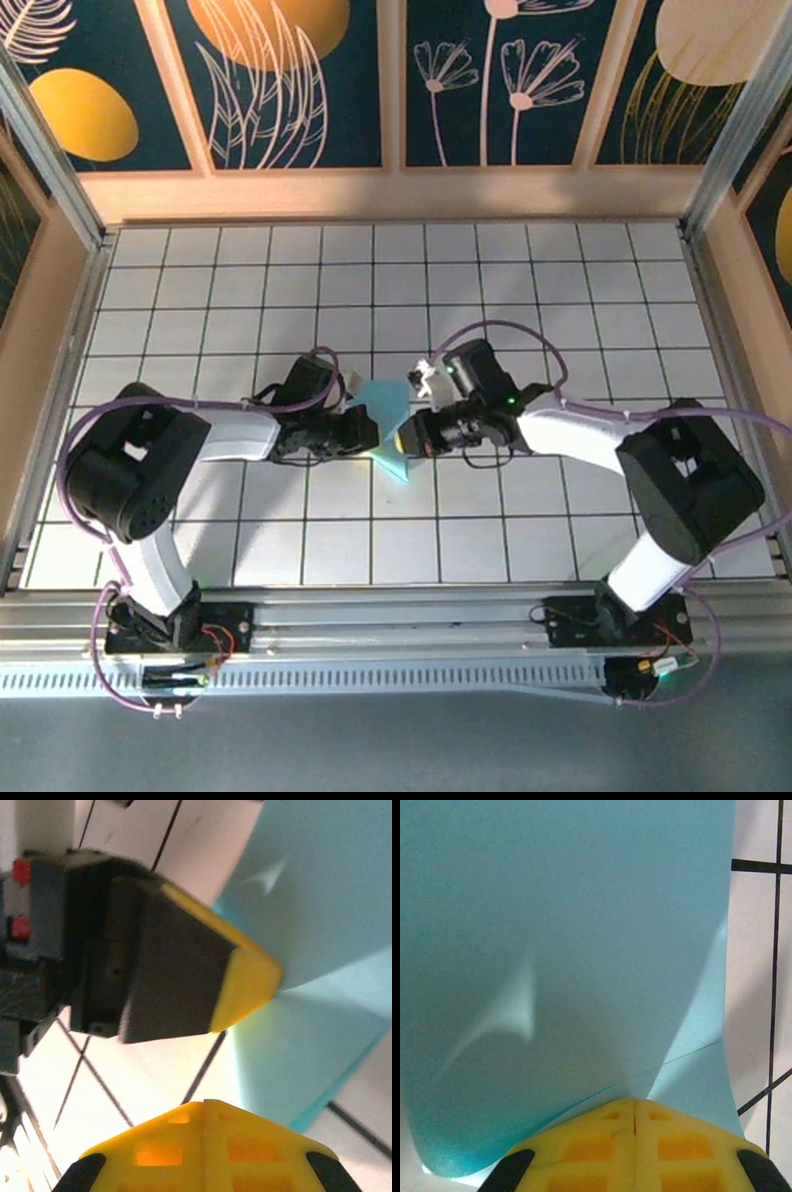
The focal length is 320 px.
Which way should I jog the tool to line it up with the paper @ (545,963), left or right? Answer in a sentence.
Relative to the gripper, the paper @ (545,963) is on the left.
